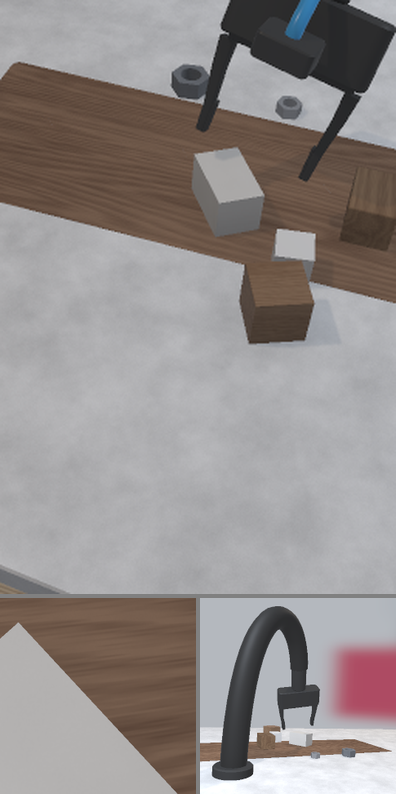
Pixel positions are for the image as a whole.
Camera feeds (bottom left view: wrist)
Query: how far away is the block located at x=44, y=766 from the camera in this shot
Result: 14.2 centimeters.
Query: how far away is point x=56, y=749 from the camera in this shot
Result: 14.4 centimeters.
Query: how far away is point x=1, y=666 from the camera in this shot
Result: 14.1 centimeters.
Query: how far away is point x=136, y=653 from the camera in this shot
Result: 20.5 centimeters.
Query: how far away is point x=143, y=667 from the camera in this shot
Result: 20.5 centimeters.
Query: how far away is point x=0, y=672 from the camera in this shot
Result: 14.1 centimeters.
